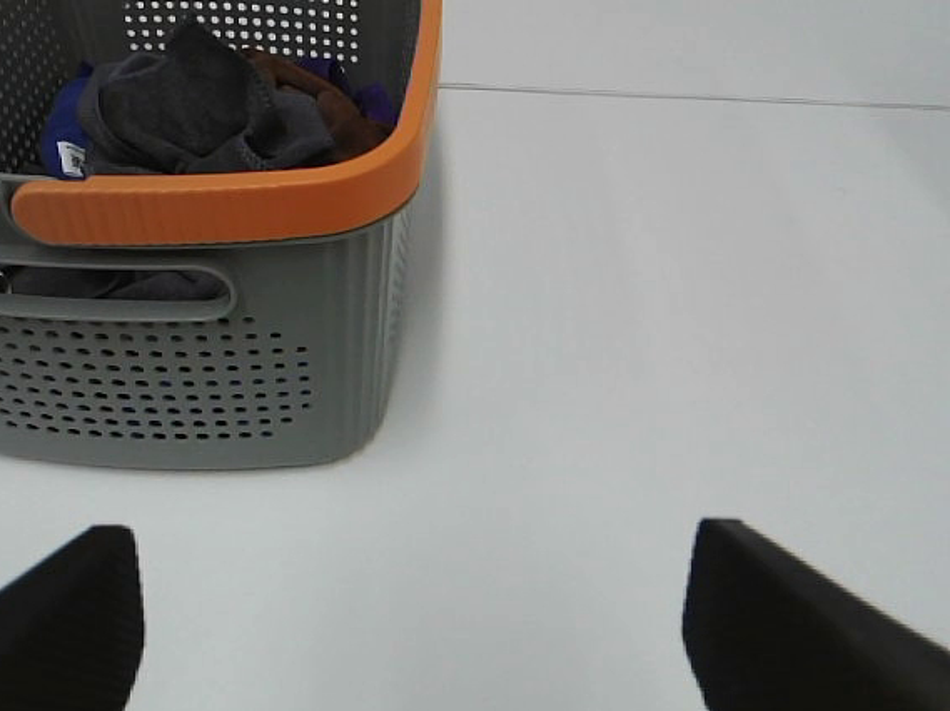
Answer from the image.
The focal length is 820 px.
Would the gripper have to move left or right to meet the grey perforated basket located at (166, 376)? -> left
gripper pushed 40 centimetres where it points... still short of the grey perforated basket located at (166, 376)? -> No
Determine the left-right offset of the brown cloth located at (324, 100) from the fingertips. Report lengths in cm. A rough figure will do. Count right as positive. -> -5
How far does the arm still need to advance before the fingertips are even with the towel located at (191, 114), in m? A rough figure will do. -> 0.39
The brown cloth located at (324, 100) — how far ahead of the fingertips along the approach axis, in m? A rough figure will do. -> 0.44
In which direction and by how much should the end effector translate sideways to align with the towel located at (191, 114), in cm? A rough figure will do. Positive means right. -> -12
